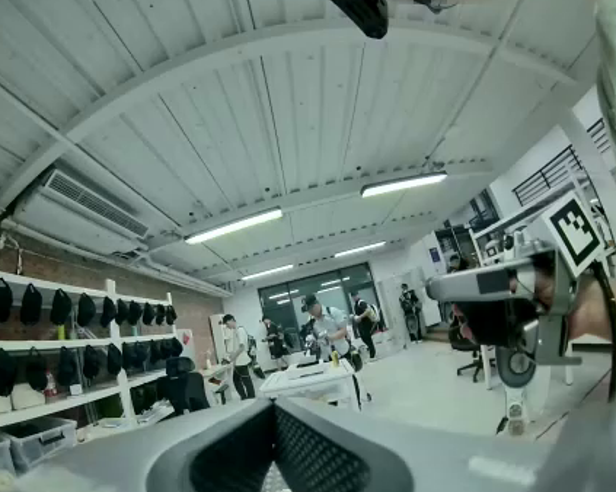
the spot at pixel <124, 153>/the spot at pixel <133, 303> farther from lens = the spot at pixel <133, 303>
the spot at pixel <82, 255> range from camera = 1.70 m
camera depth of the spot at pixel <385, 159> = 2.65 m
